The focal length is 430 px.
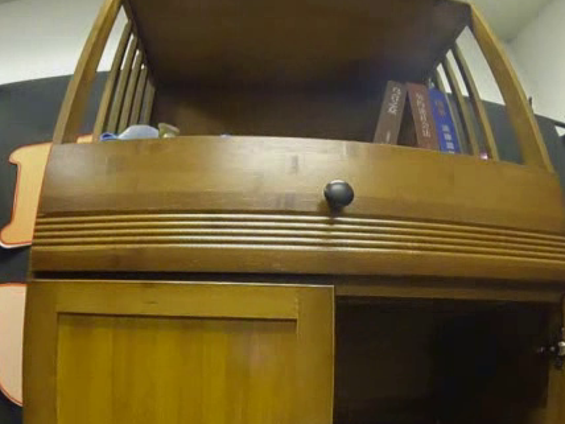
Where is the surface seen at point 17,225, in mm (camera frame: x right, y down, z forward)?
(-586, 2, 816)

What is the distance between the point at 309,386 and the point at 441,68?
75.9cm

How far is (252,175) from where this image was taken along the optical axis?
381 mm

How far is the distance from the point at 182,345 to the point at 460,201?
0.299 metres

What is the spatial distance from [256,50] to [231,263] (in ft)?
1.955

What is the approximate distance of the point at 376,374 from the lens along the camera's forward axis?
2.082 feet

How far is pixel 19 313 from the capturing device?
0.729 metres

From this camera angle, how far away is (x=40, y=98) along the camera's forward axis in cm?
99.4

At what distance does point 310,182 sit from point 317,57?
0.529 metres

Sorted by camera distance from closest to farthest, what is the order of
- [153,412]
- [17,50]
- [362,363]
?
[153,412], [362,363], [17,50]

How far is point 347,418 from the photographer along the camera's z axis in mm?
606

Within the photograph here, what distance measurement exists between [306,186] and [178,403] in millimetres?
242

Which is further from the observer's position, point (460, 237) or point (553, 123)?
point (553, 123)

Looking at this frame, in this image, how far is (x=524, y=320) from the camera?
0.445m

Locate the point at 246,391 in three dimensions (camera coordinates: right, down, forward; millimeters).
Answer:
(-29, 167, 318)

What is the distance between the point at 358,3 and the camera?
66.1cm

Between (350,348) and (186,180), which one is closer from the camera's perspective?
(186,180)

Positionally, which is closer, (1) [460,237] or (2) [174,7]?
(1) [460,237]

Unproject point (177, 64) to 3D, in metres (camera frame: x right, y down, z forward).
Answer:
(-0.198, -0.350, 0.794)

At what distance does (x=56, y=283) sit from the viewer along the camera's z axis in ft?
1.076

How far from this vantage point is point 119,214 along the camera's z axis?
1.169ft

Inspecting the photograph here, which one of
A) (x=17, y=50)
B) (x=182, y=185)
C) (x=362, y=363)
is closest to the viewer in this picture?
(x=182, y=185)

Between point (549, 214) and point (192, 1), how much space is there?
65.1cm
